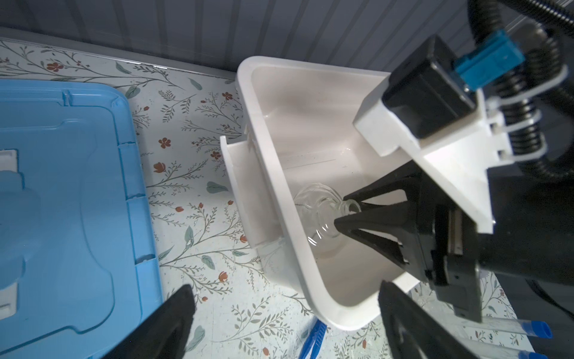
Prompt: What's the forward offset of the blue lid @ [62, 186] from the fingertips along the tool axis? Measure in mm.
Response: 147

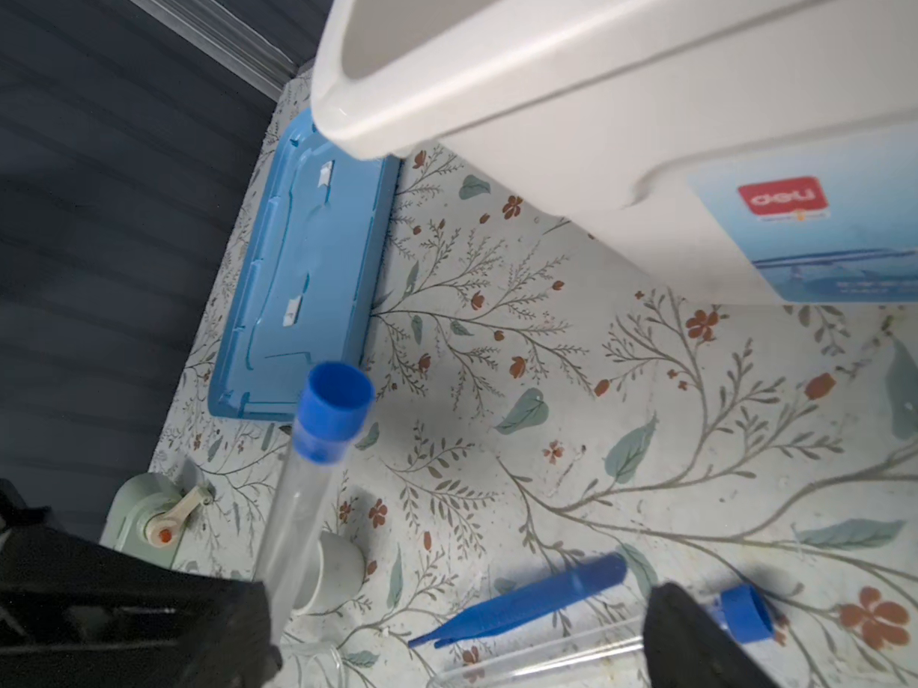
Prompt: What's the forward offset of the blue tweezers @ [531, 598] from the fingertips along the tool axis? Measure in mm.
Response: 82

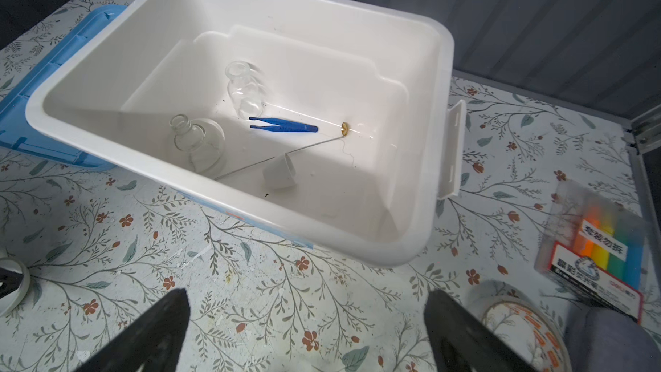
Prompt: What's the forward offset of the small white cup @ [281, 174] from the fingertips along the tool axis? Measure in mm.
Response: 221

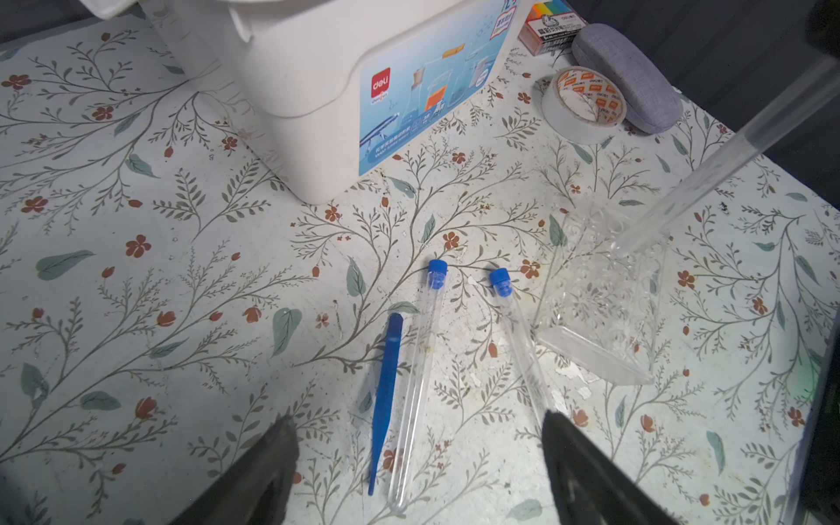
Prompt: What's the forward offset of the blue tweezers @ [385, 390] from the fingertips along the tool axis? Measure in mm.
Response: 79

